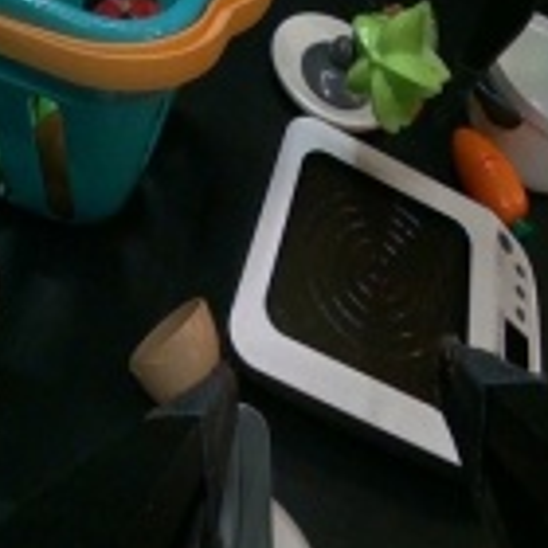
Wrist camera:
Compare the depth of the stove seen at 369,287 and the spot at 526,115. Which is farther? Answer in a sentence.
Answer: Comparing the stove seen at 369,287 with the spot at 526,115, the object at greater depth is the spot at 526,115.
Need the closer of the spot at 307,95 and the spot at 377,491 to the camera. Answer in a sentence.
Answer: The nearer to the camera, of the spot at 307,95 and the spot at 377,491, is the spot at 377,491.
Give the depth of the spot at 189,268 relative to the camera. Answer in a sentence.
Answer: The range from the camera to the spot at 189,268 is 33.1cm.
Answer this for the image: the spot at 37,440 closer to the camera than the spot at 362,193? (Y/N)
Answer: Y
Can you tell how far the spot at 483,158 is from the camera? Answer in a sentence.
Answer: The distance between the camera and the spot at 483,158 comes out to 41.5cm.
How far off is the spot at 377,491 from the stove seen at 369,287? Answer in a sentence.
Answer: The 3D distance between the stove seen at 369,287 and the spot at 377,491 comes to 8.0cm.
